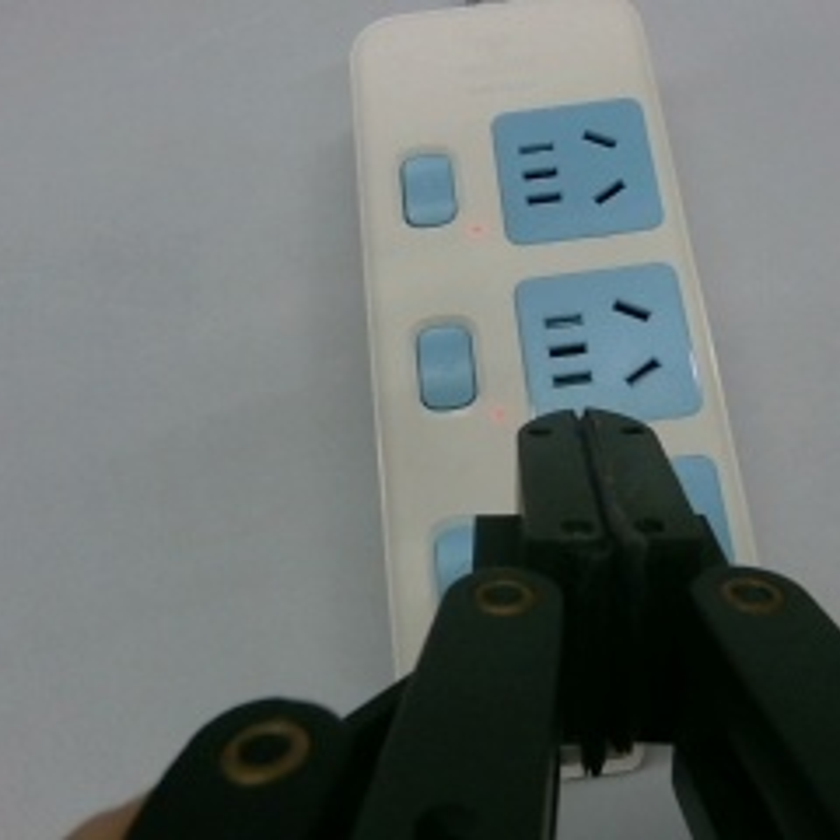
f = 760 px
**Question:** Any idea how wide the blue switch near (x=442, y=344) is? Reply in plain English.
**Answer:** The blue switch near (x=442, y=344) is roughly 1 centimetre across.

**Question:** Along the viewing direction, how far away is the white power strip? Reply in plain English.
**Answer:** Relative to the camera, the white power strip sits at a depth of 16 centimetres.

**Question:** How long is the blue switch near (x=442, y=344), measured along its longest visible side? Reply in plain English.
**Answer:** The longest measurement of the blue switch near (x=442, y=344) is around 2 centimetres.

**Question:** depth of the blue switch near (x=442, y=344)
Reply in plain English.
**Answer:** The distance from the camera to the blue switch near (x=442, y=344) is 16 centimetres.

